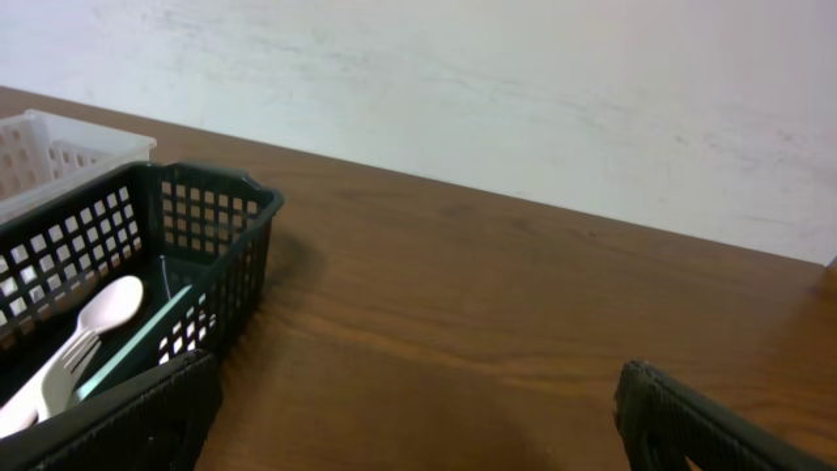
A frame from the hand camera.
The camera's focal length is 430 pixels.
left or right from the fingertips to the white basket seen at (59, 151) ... left
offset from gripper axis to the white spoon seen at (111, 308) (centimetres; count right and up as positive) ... (-21.5, -10.0)
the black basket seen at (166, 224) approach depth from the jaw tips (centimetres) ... 25.0
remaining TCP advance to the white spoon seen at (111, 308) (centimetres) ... 17.5
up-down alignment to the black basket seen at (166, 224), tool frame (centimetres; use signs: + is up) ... -6.8
